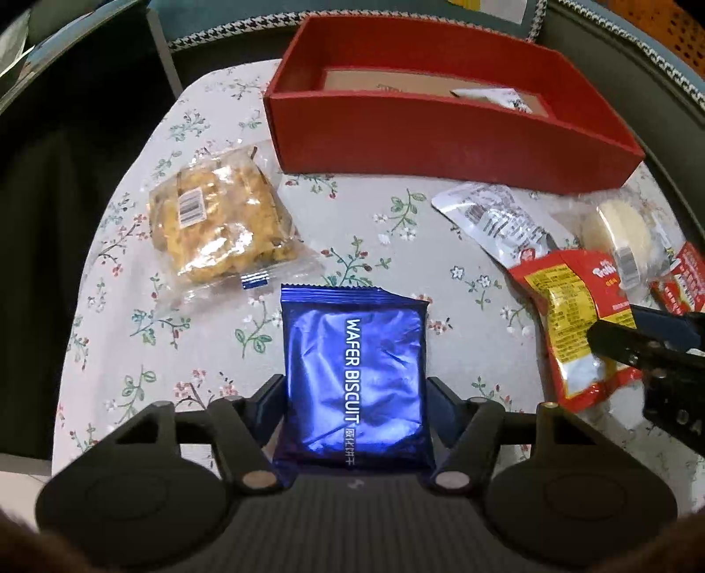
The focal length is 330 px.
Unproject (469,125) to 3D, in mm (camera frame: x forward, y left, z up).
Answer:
(177, -73, 114)

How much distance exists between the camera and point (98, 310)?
0.177 meters

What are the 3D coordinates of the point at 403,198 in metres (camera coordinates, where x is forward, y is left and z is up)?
(0.214, -0.033, 0.073)

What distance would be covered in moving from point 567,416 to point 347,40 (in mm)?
363

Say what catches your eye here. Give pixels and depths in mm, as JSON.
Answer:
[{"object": "flowered tablecloth", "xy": [353, 212], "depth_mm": 208}, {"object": "blue wafer biscuit packet", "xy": [354, 375], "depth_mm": 146}]

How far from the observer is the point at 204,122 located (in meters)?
0.254

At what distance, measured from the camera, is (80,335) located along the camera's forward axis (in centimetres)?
16.9

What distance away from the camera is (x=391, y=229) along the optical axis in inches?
8.00

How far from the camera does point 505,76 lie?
277 millimetres

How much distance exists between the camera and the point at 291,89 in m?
0.193

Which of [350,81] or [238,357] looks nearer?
[238,357]

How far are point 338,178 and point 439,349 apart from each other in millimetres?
136

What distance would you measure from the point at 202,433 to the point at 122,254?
17.9 centimetres

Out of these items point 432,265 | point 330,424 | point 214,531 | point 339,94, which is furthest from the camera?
point 432,265

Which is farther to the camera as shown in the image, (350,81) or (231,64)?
(231,64)

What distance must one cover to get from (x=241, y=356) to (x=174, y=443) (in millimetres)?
106

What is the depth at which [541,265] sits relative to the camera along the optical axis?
0.169 meters

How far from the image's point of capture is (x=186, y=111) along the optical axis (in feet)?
0.865
